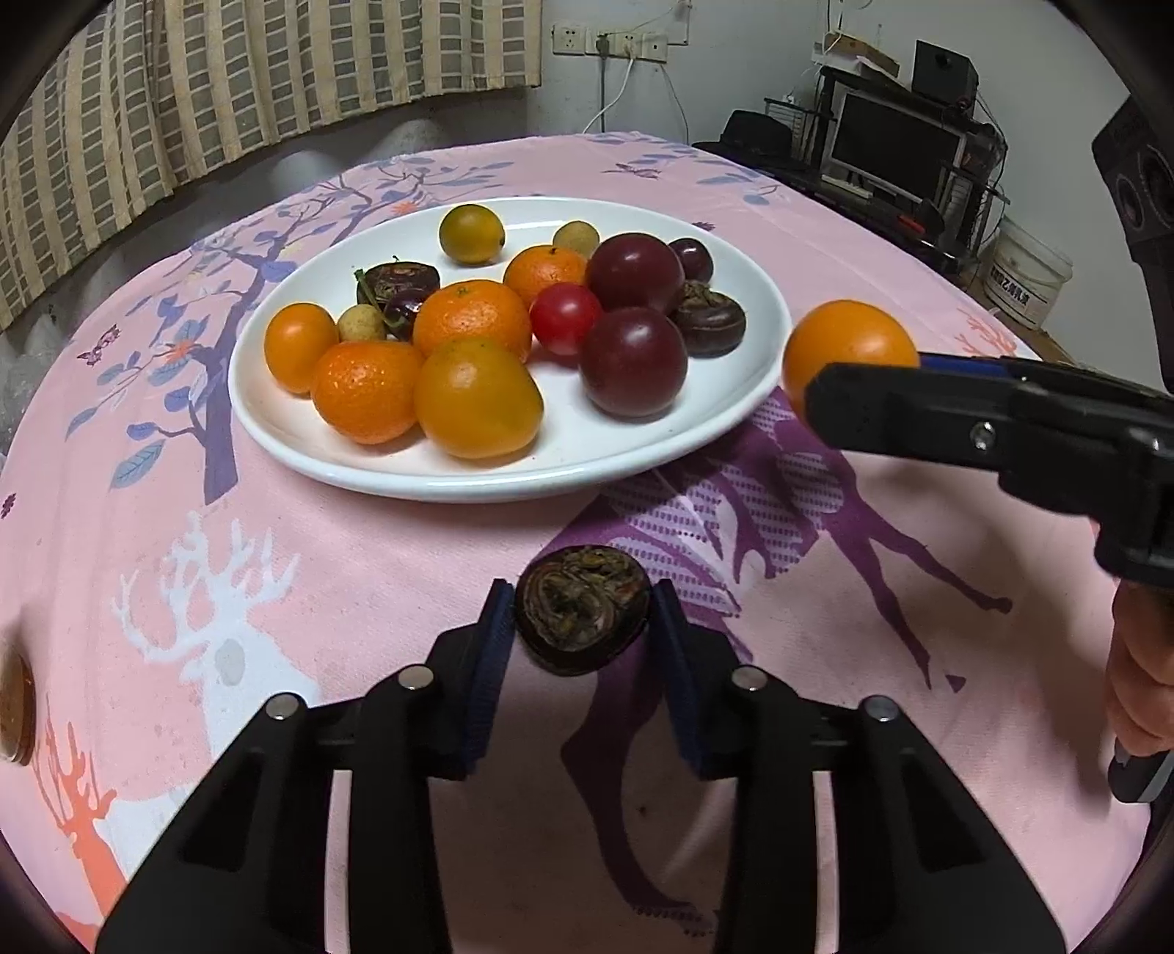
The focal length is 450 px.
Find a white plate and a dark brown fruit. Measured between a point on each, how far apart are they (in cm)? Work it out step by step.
White plate: at (580, 448), depth: about 15.3 cm
Dark brown fruit: at (580, 607), depth: about 10.7 cm
Offset across the image: about 4.2 cm
Depth offset = 15.3 - 10.7 = 4.6 cm
Distance = sqrt(offset across the image^2 + depth offset^2) = sqrt(4.2^2 + 4.6^2) = 6.2 cm
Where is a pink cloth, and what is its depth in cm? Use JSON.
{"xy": [955, 610], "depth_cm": 11.9}
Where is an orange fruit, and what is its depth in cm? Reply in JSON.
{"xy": [365, 382], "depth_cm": 12.8}
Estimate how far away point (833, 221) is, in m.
0.333
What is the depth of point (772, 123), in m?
0.825
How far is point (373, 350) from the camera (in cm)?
13.3
